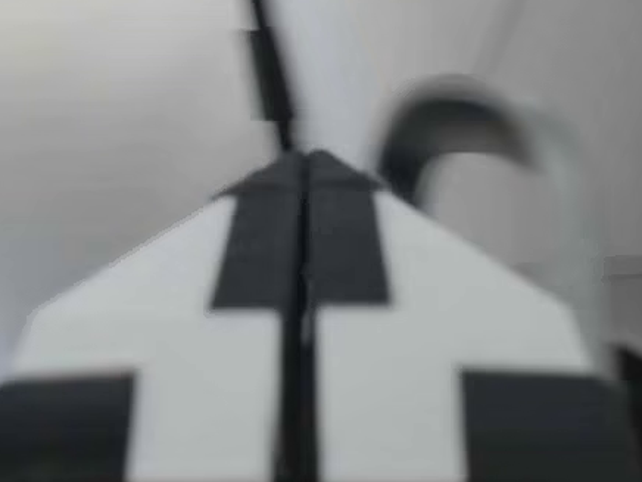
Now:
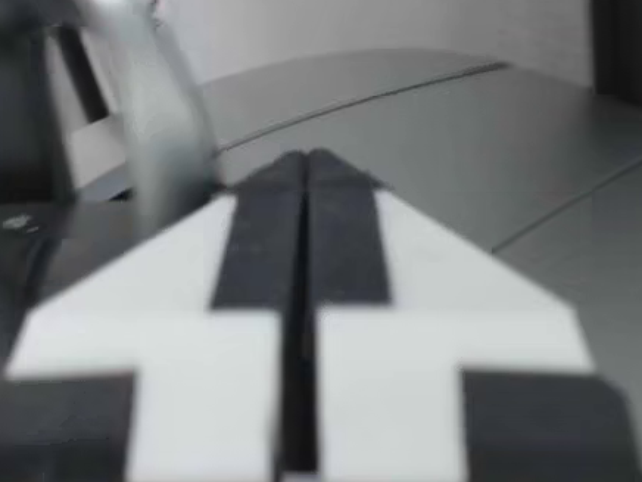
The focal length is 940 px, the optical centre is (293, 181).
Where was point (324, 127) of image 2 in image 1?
[596, 290]
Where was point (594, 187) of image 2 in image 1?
out of view
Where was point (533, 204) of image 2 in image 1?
out of view
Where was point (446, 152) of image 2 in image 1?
out of view
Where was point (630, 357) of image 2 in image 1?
out of view
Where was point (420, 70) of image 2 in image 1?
out of view
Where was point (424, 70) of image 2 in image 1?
out of view
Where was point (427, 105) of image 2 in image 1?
out of view
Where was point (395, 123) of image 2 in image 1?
out of view
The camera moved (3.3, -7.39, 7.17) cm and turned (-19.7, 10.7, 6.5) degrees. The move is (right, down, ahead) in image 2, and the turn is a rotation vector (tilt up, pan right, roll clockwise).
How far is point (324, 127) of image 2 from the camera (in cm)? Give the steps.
In image 1: (596, 290)
Lens distortion: small
Without the rotation = (596, 290) rotated by (19.7, -10.7, -6.5) degrees = (407, -61)
Parallax in y = -61 - 127 = -188 px
Pixels from centre = -61 - 181 = -242 px
Depth = (focal length * move down - pixels from centre * move ahead) / parallax = (940 * (-7.39) - (-242) * 7.17) / (-188) = (-6946.6 - (-1735.14)) / (-188) = -5211.46 / (-188) = 27.7 cm
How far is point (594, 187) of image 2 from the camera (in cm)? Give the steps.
In image 1: out of view, so can't triangulate
Estimated depth ≈ 23.3 cm
